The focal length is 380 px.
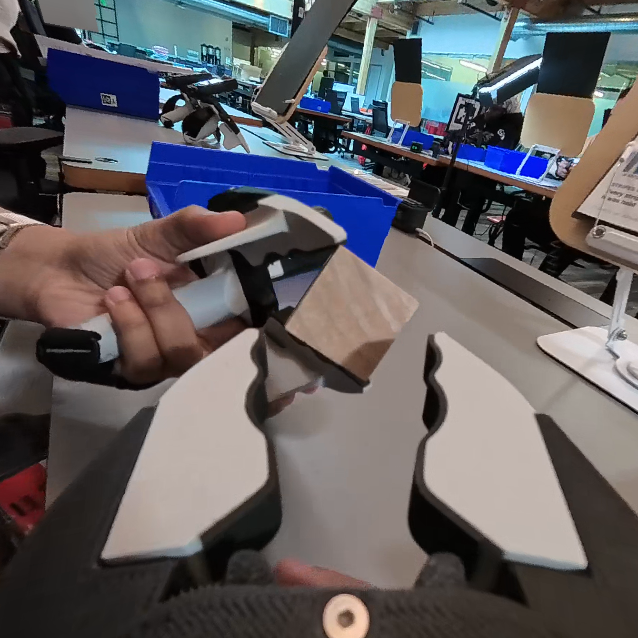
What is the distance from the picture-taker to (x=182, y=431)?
0.086m

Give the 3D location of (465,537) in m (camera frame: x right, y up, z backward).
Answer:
(0.026, -0.038, -0.061)

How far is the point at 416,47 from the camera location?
8.096 feet

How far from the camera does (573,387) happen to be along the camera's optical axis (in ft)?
1.221

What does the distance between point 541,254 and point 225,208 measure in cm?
307.7

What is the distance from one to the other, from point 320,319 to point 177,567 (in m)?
0.101

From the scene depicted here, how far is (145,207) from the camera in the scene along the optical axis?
0.641m

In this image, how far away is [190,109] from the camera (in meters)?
1.280

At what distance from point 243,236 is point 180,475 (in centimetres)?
11.0

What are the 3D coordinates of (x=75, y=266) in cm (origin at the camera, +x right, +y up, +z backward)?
(-13.2, 2.7, -22.7)

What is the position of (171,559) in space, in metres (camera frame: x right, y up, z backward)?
(-0.023, -0.039, -0.060)

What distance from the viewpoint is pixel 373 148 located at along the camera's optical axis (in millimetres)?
3081

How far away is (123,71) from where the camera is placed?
1.268 metres

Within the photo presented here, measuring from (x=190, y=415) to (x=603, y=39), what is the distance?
2.230 meters

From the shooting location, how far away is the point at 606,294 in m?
1.807

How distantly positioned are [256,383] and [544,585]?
7.4 cm

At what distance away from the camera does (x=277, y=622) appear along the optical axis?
0.047 m

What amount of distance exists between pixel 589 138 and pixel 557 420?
2.063 m
